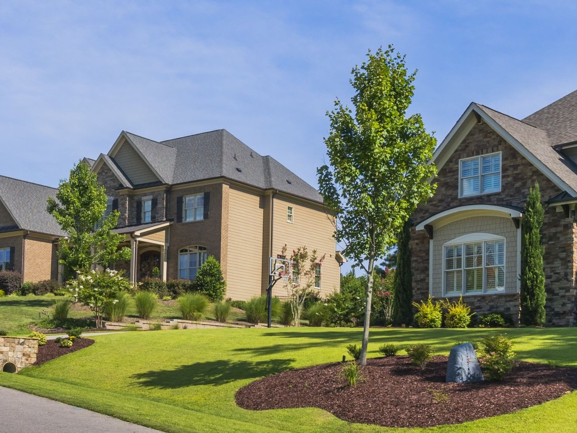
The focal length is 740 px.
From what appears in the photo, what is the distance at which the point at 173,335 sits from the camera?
21.4 metres

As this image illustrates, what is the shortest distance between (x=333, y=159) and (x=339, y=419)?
18.2 ft

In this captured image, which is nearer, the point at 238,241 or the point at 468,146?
the point at 468,146

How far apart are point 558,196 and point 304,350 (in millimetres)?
10487

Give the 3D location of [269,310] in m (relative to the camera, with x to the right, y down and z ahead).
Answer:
(-0.67, 3.38, 26.58)

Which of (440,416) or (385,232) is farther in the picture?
(385,232)

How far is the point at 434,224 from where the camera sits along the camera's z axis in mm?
25927

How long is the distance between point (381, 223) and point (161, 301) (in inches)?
821

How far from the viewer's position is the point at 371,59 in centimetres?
1535

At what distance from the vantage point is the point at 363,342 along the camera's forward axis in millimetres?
14126

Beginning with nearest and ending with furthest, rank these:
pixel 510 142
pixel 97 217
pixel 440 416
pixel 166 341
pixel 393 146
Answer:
1. pixel 440 416
2. pixel 393 146
3. pixel 166 341
4. pixel 510 142
5. pixel 97 217

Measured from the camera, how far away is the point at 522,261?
2271 cm

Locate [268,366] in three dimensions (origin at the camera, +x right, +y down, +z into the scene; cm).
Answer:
(-42, 315, 1564)

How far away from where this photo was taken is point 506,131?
24.3 metres

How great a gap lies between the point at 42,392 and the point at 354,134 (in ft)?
25.5

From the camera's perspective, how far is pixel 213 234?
1480 inches

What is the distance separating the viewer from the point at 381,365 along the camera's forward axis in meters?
14.3

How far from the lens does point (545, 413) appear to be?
34.7 ft

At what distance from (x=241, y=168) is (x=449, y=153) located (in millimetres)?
16420

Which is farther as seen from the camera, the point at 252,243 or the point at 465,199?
the point at 252,243

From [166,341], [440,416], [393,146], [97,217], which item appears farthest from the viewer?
[97,217]

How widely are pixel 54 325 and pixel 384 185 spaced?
653 inches

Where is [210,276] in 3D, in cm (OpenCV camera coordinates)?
(-376, 291, 3578)
